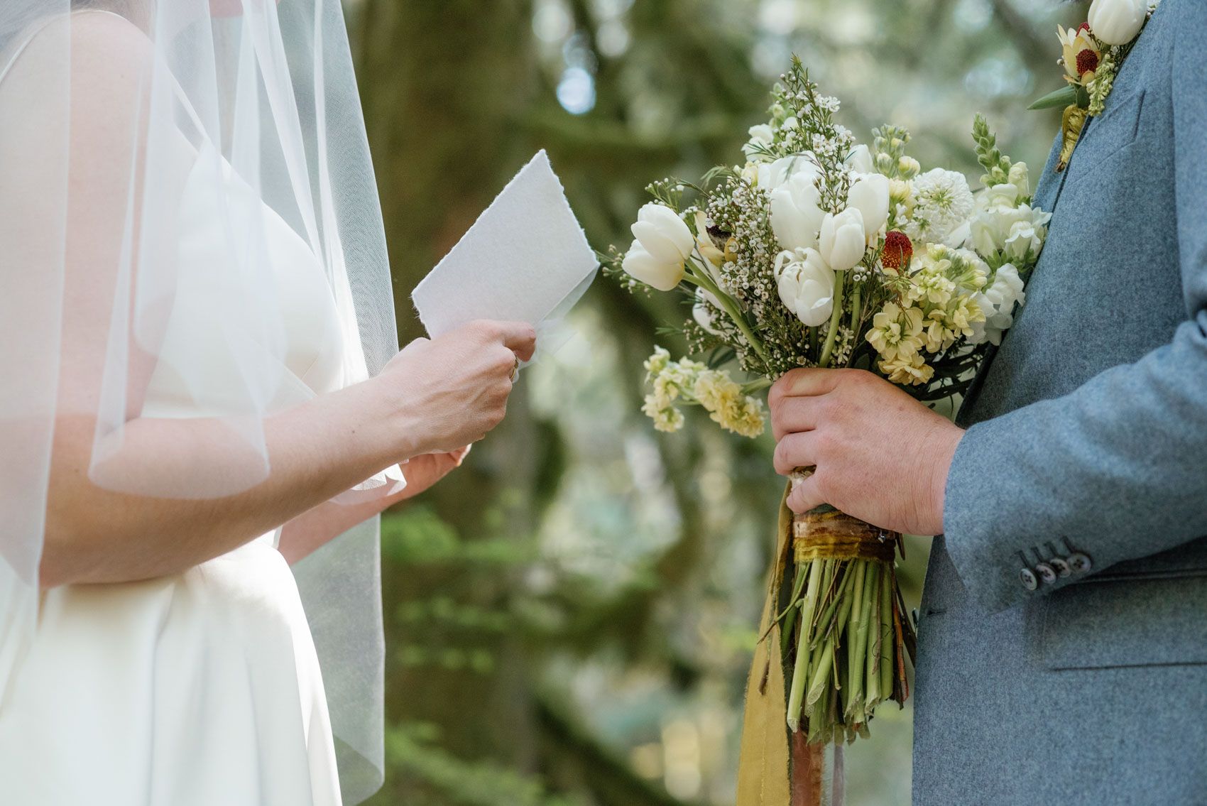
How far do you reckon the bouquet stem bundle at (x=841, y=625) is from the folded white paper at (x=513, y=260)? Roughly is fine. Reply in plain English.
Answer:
In the real scene, the bouquet stem bundle at (x=841, y=625) and the folded white paper at (x=513, y=260) are separated by 31 cm, point to point.
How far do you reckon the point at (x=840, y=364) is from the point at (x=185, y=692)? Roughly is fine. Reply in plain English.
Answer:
In the real scene, the point at (x=840, y=364) and the point at (x=185, y=692) are separated by 44 cm, point to point.
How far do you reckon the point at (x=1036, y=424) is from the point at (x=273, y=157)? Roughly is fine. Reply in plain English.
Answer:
In the real scene, the point at (x=1036, y=424) and the point at (x=273, y=157) are separated by 47 cm, point to point.
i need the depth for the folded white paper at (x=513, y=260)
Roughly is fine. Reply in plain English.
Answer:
From the lens, the folded white paper at (x=513, y=260) is about 105 cm away.
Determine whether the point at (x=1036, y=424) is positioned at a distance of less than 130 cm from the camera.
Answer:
Yes
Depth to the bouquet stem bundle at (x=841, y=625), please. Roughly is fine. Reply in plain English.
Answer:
Judging by eye, the bouquet stem bundle at (x=841, y=625) is 103 cm from the camera.
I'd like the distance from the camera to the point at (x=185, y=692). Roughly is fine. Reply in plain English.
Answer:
The z-distance from the camera to the point at (x=185, y=692) is 92 cm.
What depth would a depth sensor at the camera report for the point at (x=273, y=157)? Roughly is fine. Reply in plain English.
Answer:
Judging by eye, the point at (x=273, y=157) is 100 cm from the camera.
